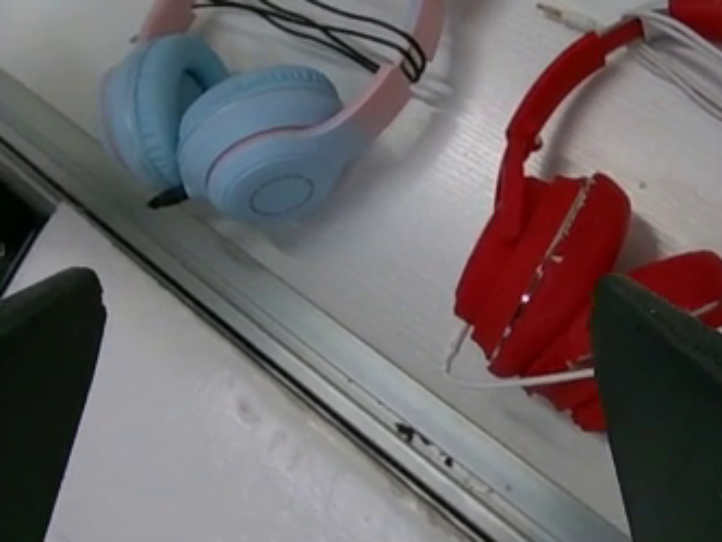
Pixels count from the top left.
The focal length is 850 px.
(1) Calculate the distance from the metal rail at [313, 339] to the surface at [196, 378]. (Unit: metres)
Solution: 0.073 metres
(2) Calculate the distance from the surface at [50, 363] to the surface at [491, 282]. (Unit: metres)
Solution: 0.236 metres
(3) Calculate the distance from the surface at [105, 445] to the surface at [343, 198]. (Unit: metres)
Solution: 0.197 metres
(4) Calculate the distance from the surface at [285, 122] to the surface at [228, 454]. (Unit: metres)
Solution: 0.179 metres
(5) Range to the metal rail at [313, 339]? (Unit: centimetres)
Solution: 45.3 centimetres
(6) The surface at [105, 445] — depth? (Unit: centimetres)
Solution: 49.7 centimetres
